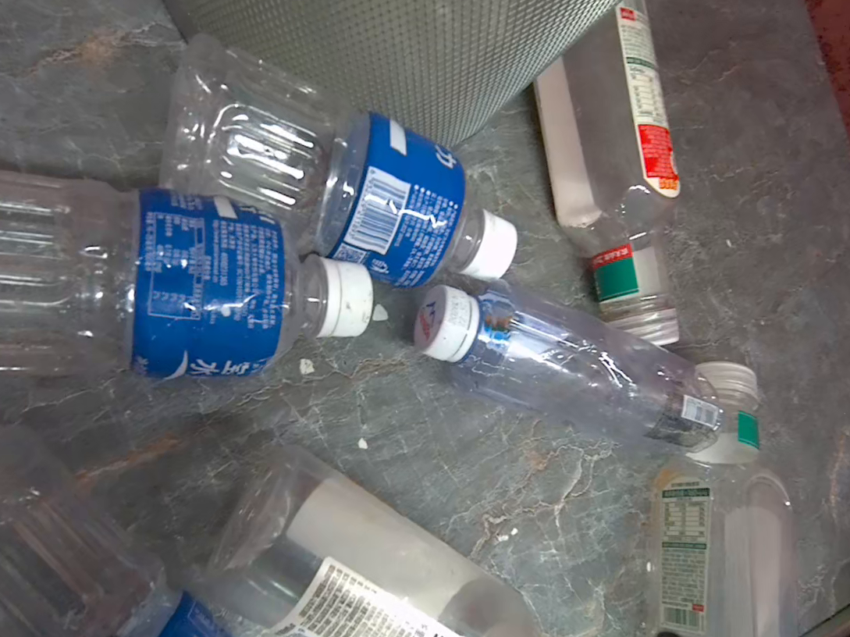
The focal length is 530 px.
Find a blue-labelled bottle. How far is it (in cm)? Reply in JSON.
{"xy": [269, 143], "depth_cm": 19.4}
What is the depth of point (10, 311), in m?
0.150
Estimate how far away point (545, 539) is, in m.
0.286
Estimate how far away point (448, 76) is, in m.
0.221
